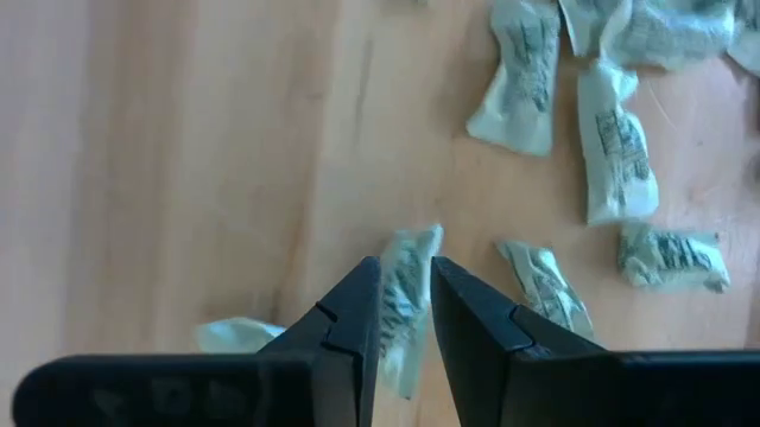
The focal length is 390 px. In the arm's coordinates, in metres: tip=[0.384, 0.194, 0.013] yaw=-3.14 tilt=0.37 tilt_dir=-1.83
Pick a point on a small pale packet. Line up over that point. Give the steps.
Small pale packet: at (669, 260)
Going straight down, the gripper lands at: (403, 267)
Error right in the image ≈ 0.098 m
Error up in the image ≈ 0.001 m
Image right, in the arm's axes = (cos(yaw), sin(yaw)) = (cos(-3.14), sin(-3.14)) = (-1.000, -0.002)
Image up, in the arm's axes = (-sin(yaw), cos(yaw)) = (0.002, -1.000)
Move = error right × image right + error up × image up = 0.098 × (-1.000, -0.002) + 0.001 × (0.002, -1.000) = (-0.098, -0.001) m
Goal = tip + move = (0.384, 0.194) + (-0.098, -0.001) = (0.286, 0.193) m
Distance to move = √((-0.098)² + (-0.001)²) = 0.098 m
Already lined up (within 0.02 m)? 0.098 ≥ 0.02, so no
